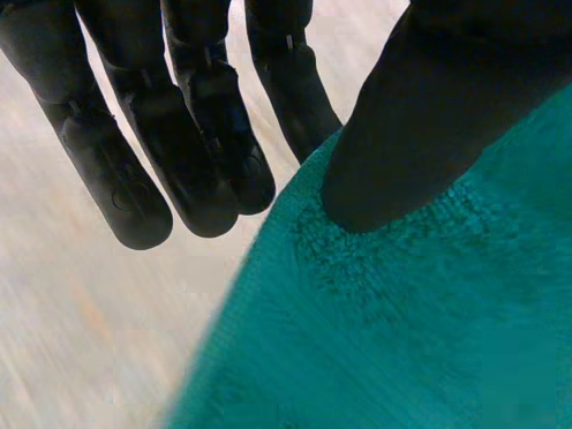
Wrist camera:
Please tell me the depth of the spot at pixel column 31, row 260 as seen from the camera. Answer in centimetres.
61.3 cm
Report the depth value at the spot at pixel column 179, row 328. Answer in centimetres.
55.9 cm
In this picture, how far from the camera is the spot at pixel column 396, row 7? Answer in centimetres.
76.0 cm
Give the depth of the spot at pixel column 186, row 335 relative to the camera. Answer in centimetres.
55.4 cm
